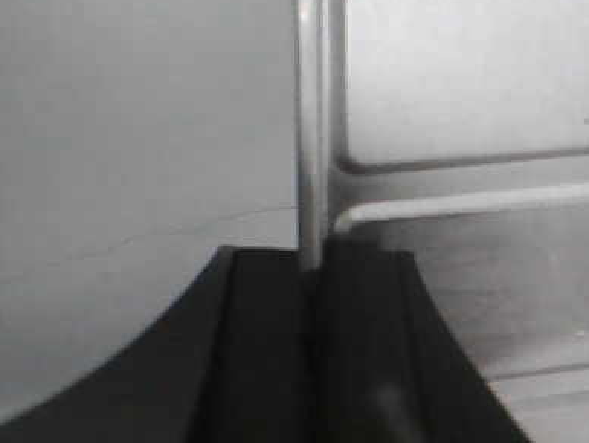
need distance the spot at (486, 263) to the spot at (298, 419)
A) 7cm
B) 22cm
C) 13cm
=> A) 7cm
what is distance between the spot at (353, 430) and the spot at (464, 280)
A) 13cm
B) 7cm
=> B) 7cm
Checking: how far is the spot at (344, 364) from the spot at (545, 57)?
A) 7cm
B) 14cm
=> A) 7cm
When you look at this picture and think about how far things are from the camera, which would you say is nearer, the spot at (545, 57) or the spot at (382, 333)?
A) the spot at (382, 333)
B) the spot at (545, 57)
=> A) the spot at (382, 333)
